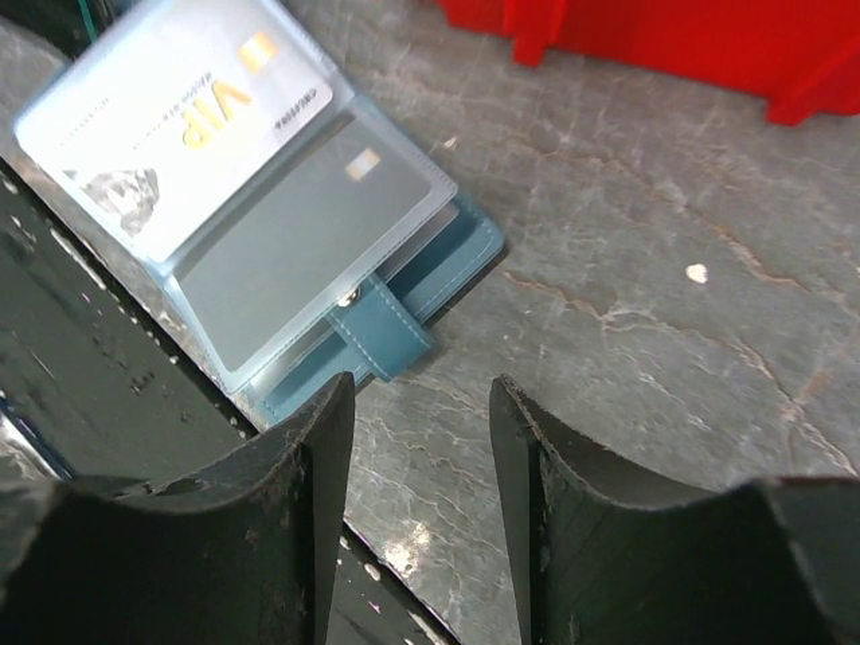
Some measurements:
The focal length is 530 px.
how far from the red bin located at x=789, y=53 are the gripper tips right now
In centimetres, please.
The gap is 14.7 centimeters.
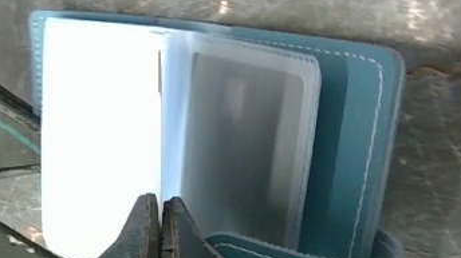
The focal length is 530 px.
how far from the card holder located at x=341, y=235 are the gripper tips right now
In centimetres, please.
The gap is 5.0 centimeters.
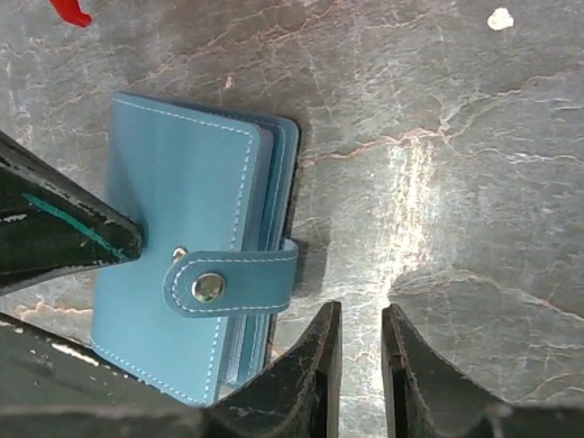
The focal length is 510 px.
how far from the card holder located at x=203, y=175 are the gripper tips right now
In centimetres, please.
The gap is 7.4 centimeters.
